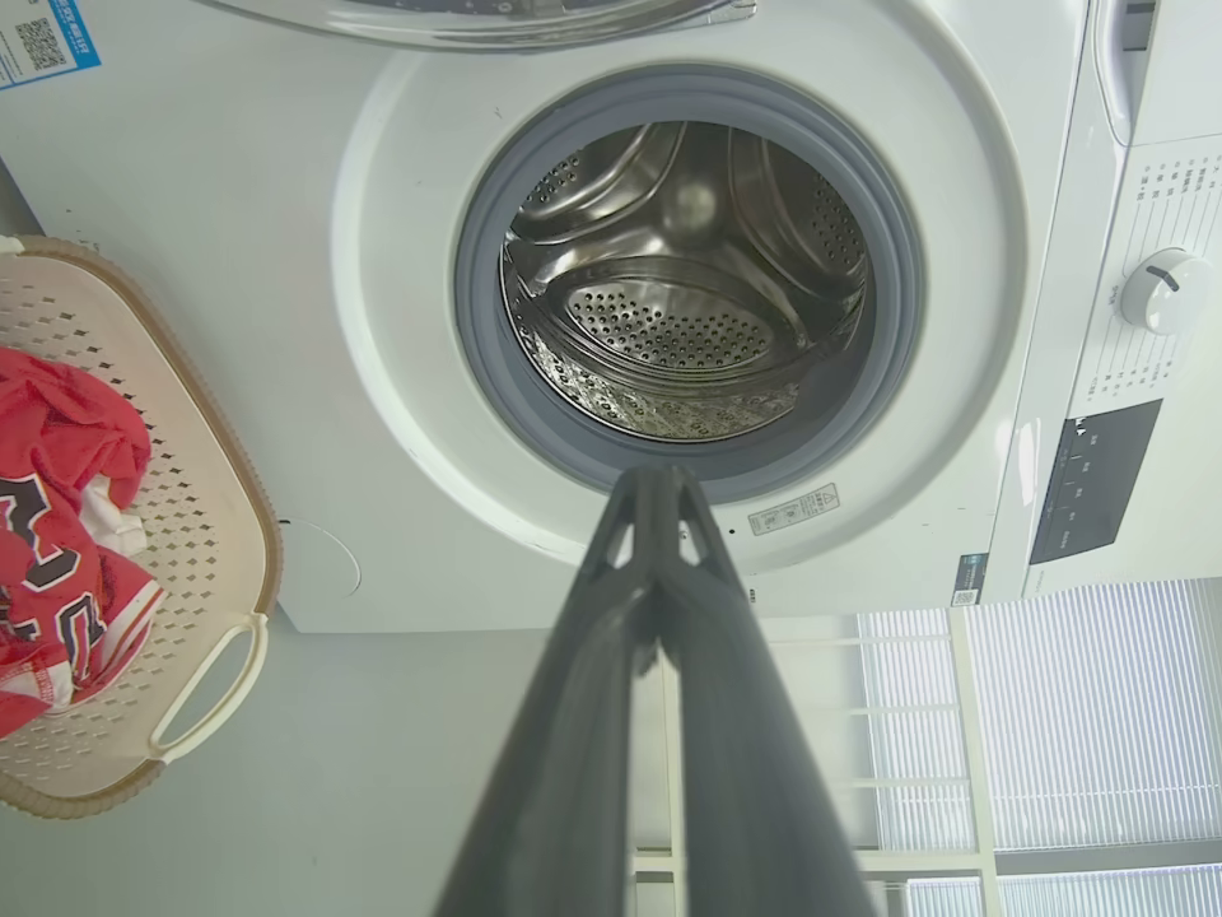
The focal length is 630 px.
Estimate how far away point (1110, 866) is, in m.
1.440
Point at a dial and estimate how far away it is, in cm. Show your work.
Location: (1165, 291)
Edge pixels: (1147, 330), (1186, 251)
Span in the image = √((1186 - 1147)² + (330 - 251)²) = 88 px
Real span ≈ 5.7 cm
Distance from the camera = focal length × real span / span in the image = 630 × 5.7 / 88 = 40.8 cm
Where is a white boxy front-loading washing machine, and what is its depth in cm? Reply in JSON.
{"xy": [780, 243], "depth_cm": 45.7}
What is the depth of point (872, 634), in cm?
174.5
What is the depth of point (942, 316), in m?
0.448
